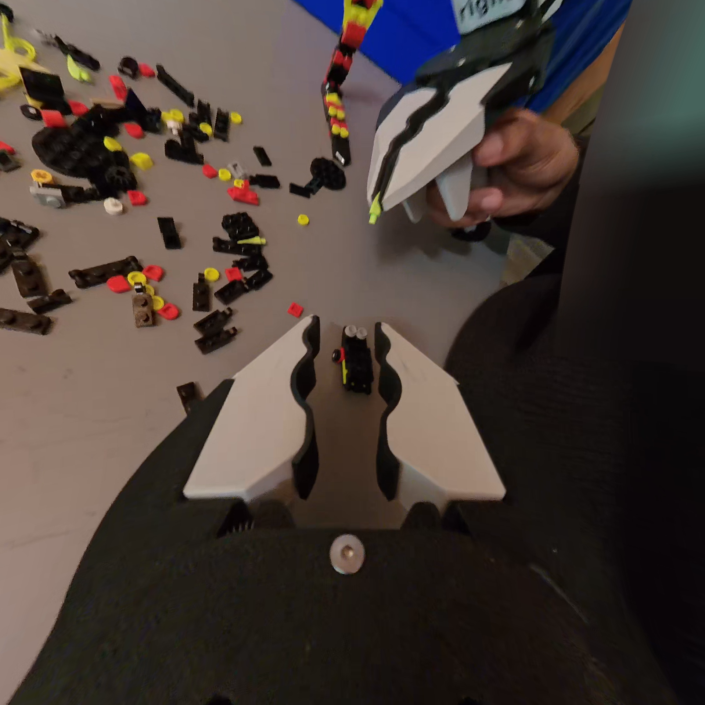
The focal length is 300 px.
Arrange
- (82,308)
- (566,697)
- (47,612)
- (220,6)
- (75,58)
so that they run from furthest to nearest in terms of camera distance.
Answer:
(220,6) → (75,58) → (82,308) → (47,612) → (566,697)

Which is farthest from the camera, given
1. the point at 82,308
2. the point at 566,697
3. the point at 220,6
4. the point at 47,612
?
the point at 220,6

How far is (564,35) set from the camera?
125.1 cm

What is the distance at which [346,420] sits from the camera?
0.183 metres

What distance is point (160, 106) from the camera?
20.0 cm

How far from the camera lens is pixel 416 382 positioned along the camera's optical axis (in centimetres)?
9.4

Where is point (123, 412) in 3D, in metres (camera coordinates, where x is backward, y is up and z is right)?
(-0.134, -0.027, -0.104)

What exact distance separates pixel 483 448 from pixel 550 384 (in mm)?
157

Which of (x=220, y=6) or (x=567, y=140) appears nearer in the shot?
(x=567, y=140)

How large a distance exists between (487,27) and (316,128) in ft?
0.475

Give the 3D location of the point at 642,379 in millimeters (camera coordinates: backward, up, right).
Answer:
(-167, -15, 164)

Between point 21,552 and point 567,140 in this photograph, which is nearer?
point 21,552

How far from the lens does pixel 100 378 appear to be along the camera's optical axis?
0.441 ft

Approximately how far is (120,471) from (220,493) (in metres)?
0.097

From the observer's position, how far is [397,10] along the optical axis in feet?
1.048

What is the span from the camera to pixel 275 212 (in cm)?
21.4

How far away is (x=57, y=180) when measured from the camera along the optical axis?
15.5 cm

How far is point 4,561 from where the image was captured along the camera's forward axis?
10.4 cm

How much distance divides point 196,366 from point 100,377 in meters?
0.039

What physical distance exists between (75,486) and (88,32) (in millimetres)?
283

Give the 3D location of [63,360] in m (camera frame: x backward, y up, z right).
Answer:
(-0.131, -0.003, -0.128)

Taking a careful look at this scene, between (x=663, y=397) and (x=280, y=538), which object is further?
(x=663, y=397)

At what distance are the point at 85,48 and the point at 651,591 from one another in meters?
0.433
